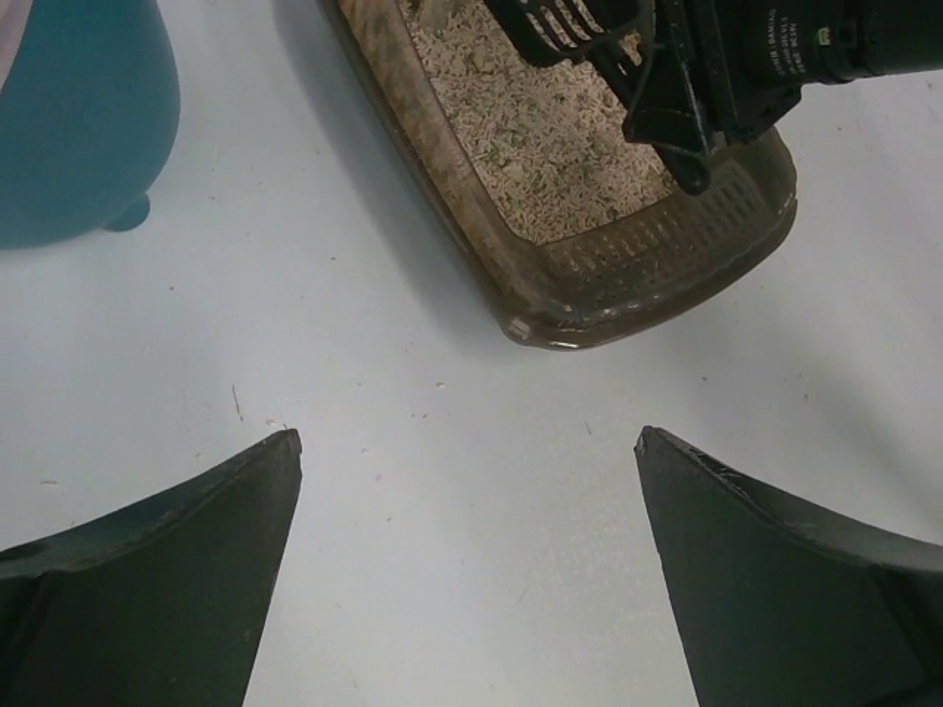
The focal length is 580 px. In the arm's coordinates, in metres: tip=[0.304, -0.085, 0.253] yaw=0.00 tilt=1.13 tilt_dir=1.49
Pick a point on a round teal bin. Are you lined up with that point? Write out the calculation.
Round teal bin: at (90, 96)
Going straight down, the gripper lands at: (408, 477)
Gap right in the image ≈ -0.164 m
Gap up in the image ≈ 0.170 m
Image right, in the arm's axes = (cos(yaw), sin(yaw)) = (cos(0.00), sin(0.00)) = (1.000, 0.000)
Image up, in the arm's axes = (-sin(yaw), cos(yaw)) = (0.000, 1.000)
Move = gap right × image right + gap up × image up = -0.164 × (1.000, 0.000) + 0.170 × (0.000, 1.000) = (-0.164, 0.170) m
Goal = tip + move = (0.304, -0.085) + (-0.164, 0.170) = (0.140, 0.085) m
Length of the move = √((-0.164)² + 0.170²) = 0.236 m
Lined up (within 0.02 m)? 0.236 ≥ 0.02, so no
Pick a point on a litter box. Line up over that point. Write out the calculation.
Litter box: at (591, 287)
Going straight down, the gripper lands at: (408, 477)
Gap right in the image ≈ 0.104 m
Gap up in the image ≈ 0.111 m
Image right, in the arm's axes = (cos(yaw), sin(yaw)) = (cos(0.00), sin(0.00)) = (1.000, 0.000)
Image up, in the arm's axes = (-sin(yaw), cos(yaw)) = (0.000, 1.000)
Move = gap right × image right + gap up × image up = 0.104 × (1.000, 0.000) + 0.111 × (0.000, 1.000) = (0.104, 0.111) m
Goal = tip + move = (0.304, -0.085) + (0.104, 0.111) = (0.408, 0.026) m
Length of the move = √(0.104² + 0.111²) = 0.152 m
Lined up to begin with (within 0.02 m)? 0.152 ≥ 0.02, so no
